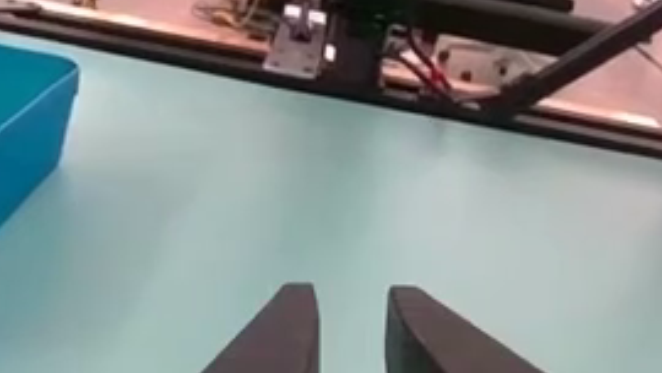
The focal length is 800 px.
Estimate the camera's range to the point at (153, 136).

58.7 centimetres.

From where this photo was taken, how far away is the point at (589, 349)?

44.2 centimetres.

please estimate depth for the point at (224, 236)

46.9 centimetres.

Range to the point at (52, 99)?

46.0 centimetres.

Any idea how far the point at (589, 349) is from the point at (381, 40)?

38.7 centimetres.

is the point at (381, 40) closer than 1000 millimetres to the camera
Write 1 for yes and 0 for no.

1

